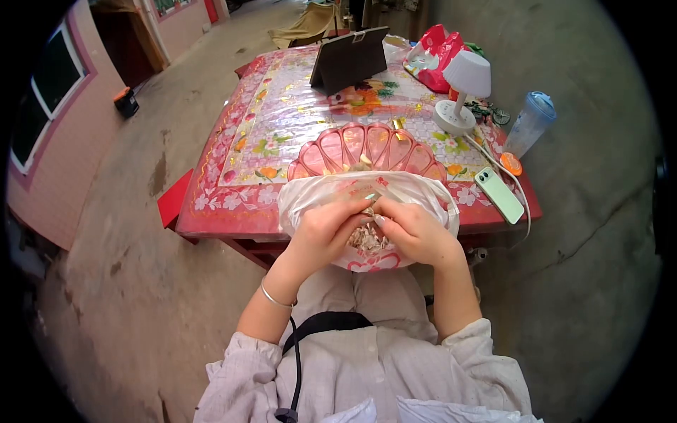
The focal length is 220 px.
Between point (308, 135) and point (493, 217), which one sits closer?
point (493, 217)

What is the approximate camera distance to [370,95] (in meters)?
0.61

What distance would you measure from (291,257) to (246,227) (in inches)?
9.20

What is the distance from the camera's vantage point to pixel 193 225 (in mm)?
449

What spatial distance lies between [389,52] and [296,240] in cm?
87.8

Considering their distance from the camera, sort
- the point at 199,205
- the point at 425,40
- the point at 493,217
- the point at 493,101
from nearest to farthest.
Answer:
the point at 493,217, the point at 199,205, the point at 493,101, the point at 425,40

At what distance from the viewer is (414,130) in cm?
52.9

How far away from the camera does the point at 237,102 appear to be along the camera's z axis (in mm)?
654

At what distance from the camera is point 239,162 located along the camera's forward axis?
1.700 feet

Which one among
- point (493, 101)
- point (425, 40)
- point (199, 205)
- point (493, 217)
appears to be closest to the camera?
point (493, 217)

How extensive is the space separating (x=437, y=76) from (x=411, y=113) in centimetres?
20.3

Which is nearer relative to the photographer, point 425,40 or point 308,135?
point 308,135

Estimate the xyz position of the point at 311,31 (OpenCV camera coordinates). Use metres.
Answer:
(-0.241, -1.624, 1.464)

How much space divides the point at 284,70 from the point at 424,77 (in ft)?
1.79

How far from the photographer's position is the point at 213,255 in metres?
0.99

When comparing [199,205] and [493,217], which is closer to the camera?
[493,217]

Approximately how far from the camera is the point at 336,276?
50.7cm

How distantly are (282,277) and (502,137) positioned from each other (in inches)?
27.88

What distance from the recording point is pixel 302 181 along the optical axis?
335 mm

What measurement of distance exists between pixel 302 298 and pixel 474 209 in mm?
448

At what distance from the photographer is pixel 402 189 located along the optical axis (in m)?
0.36

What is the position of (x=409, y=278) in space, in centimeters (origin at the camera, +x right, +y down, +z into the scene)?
(16.2, 15.4, 46.8)

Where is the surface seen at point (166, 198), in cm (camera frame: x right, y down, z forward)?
(-85.6, -5.7, 83.8)
